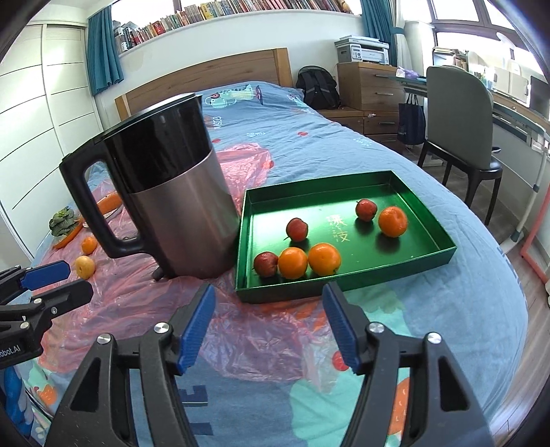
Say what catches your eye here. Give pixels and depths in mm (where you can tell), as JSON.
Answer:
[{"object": "green tray", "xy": [443, 256], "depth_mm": 208}, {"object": "yellow fruit", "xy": [84, 266]}, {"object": "chair", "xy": [461, 131]}]

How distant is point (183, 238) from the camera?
0.246 metres

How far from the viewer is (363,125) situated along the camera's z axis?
1442 millimetres

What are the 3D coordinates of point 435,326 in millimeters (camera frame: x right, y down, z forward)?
(186, 107, 162)

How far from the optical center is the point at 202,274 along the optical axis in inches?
11.16

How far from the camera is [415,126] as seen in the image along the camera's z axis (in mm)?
1189

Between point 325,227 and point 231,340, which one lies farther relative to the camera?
point 325,227

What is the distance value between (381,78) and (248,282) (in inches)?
71.89

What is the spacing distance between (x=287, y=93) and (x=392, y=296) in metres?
1.461

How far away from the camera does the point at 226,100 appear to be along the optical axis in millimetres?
1128

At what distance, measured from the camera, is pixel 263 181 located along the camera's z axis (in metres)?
0.451

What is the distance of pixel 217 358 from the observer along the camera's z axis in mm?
187

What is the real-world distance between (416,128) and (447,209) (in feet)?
4.758

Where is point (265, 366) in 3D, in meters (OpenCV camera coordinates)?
(-0.003, 0.132, 0.175)

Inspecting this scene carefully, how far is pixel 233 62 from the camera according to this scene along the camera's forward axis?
129.3cm

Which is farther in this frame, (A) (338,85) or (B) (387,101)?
(A) (338,85)

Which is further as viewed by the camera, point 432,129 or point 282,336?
point 432,129

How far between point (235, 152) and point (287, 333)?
0.562m
